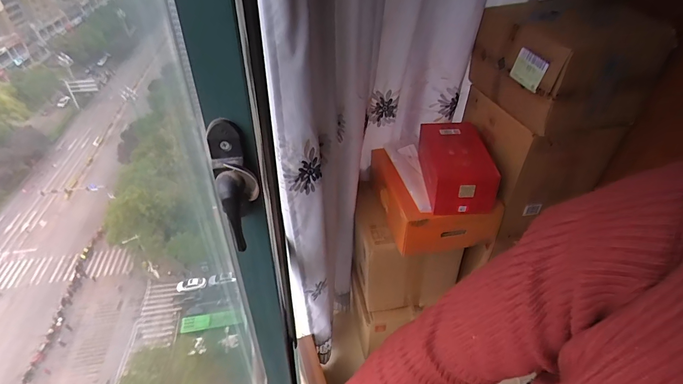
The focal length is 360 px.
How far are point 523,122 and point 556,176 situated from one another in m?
0.218

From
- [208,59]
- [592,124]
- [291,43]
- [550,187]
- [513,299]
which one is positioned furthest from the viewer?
[550,187]

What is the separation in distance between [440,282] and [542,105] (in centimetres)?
63.5

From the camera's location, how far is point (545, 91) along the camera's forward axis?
2.622 ft

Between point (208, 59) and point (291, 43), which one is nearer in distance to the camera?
point (208, 59)

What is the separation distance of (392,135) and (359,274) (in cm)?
50.8

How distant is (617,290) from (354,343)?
139.9 cm

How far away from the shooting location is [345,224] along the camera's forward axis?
125.6 cm

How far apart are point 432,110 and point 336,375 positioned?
3.336 ft

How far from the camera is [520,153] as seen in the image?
0.927 m

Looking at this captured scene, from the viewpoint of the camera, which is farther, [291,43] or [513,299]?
[291,43]

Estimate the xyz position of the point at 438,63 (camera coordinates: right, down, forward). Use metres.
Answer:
(0.292, -0.386, 1.071)

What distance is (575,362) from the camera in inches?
8.92

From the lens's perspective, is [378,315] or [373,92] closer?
[373,92]

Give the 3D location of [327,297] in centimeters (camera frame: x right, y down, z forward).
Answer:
(-4.5, 33.8, 114.5)

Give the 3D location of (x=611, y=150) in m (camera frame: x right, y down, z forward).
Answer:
(0.719, -0.111, 0.947)

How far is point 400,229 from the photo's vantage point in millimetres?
1004

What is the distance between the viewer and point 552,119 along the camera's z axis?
826 mm

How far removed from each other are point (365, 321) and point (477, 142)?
27.15 inches

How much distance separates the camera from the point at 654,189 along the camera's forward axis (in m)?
0.206

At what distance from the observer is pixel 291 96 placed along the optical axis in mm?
690

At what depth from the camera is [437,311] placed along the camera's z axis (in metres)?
0.374

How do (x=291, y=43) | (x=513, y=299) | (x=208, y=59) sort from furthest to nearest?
(x=291, y=43) > (x=513, y=299) > (x=208, y=59)
